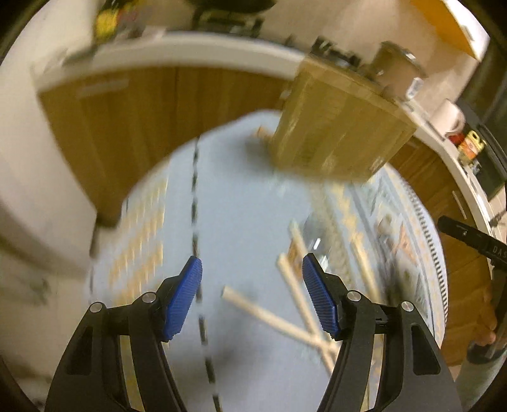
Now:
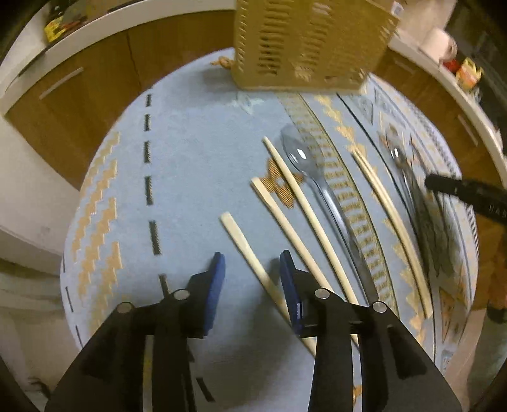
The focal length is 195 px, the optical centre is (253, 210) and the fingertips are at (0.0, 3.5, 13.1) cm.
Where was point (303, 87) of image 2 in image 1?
[326, 175]
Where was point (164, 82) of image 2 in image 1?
[212, 141]
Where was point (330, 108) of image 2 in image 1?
[343, 198]
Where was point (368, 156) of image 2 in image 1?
[363, 244]
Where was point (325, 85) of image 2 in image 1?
[344, 173]
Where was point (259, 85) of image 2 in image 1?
[292, 167]
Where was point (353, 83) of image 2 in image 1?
[366, 174]
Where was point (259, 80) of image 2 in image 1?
[294, 163]
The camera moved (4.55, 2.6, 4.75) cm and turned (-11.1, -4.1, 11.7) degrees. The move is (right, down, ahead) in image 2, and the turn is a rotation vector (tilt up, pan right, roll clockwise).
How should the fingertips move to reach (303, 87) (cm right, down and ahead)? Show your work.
Match in image 1: (326, 175)
Lens distortion: too large to triangulate
Depth by eye ≈ 19.4 cm
Right of the camera ≈ 6.0 cm
Down from the camera ≈ -14.7 cm
Offset = (right, down, depth) - fingertips = (6.0, -14.7, 19.4) - (0.0, 3.5, 13.1) = (6.0, -18.2, 6.3) cm
Between the fingers? no
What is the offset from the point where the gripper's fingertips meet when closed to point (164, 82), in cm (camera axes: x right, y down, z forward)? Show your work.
Match in image 1: (212, 141)
Lens distortion: too large to triangulate
Depth by eye ≈ 18.8 cm
Right of the camera ≈ -11.1 cm
Down from the camera ≈ -16.0 cm
Offset = (right, down, depth) - fingertips = (-11.1, -16.0, 18.8) - (0.0, 3.5, 13.1) = (-11.1, -19.5, 5.7) cm
Between the fingers? no
